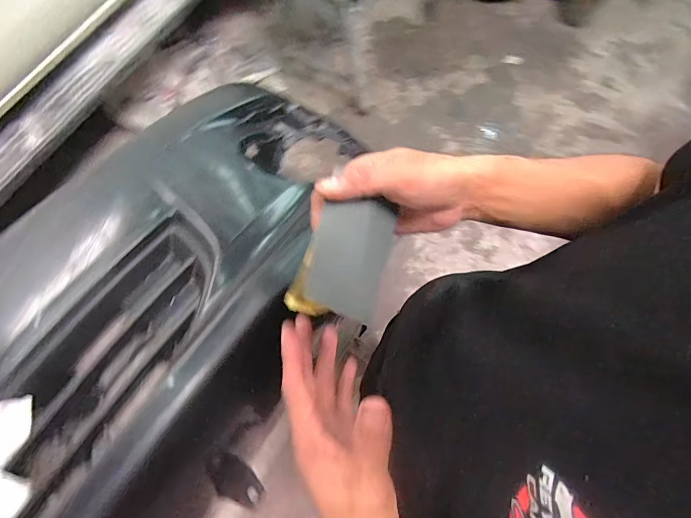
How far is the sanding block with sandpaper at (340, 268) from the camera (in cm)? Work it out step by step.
Edge pixels: (359, 199), (326, 312)
Real size ≈ 9.2 cm
Size in the image = sqrt((359 - 326)^2 + (312 - 199)^2) = 118 px
Focal length ≈ 390 px
Distance from the camera = focal length * real size / size in the image = 390 * 9.2 / 118 = 30.4 cm
